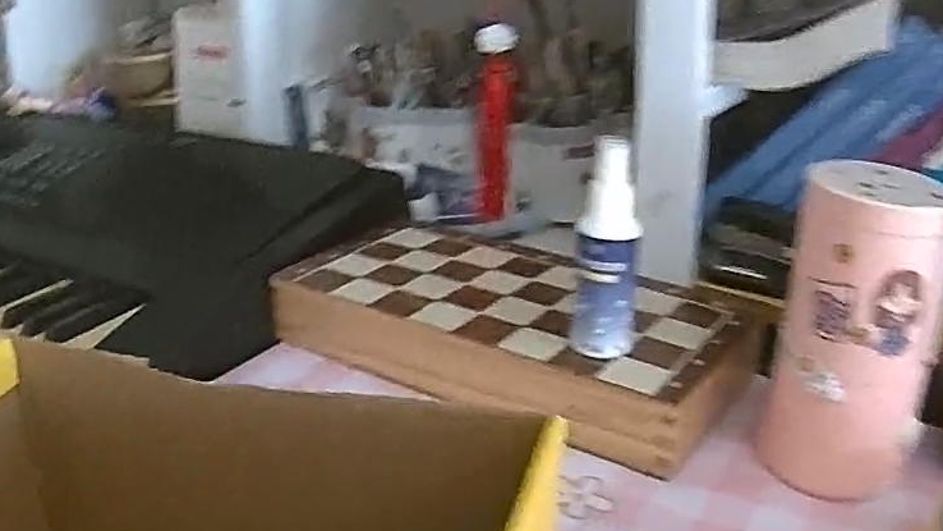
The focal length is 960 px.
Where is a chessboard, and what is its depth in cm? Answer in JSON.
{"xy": [506, 316], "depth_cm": 55.5}
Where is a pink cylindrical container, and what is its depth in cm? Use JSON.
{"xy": [864, 342], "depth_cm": 41.5}
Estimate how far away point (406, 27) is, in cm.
95.7
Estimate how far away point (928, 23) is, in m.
0.518
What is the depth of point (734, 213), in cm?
60.6
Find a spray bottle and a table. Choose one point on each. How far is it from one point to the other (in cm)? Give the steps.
Spray bottle: pixel (608, 265), depth: about 48.2 cm
Table: pixel (672, 495), depth: about 46.9 cm
Offset in the image plane: about 12.3 cm
Depth offset = 48.2 - 46.9 = 1.3 cm
Straight-line distance = sqrt(offset in the image plane^2 + depth offset^2) = sqrt(12.3^2 + 1.3^2) = 12.4 cm
